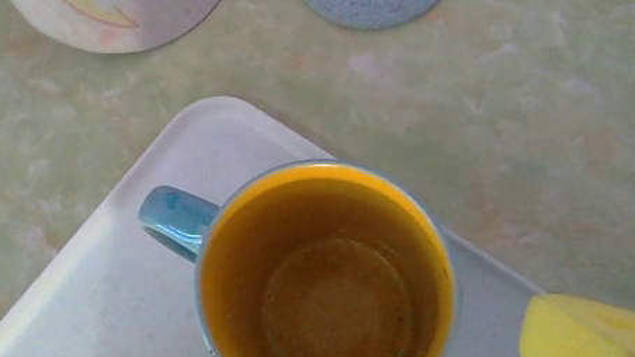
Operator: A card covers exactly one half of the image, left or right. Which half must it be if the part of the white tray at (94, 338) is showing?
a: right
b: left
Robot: a
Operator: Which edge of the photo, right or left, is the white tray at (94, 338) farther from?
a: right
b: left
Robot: a
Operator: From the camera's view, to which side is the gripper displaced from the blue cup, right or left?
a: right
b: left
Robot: b
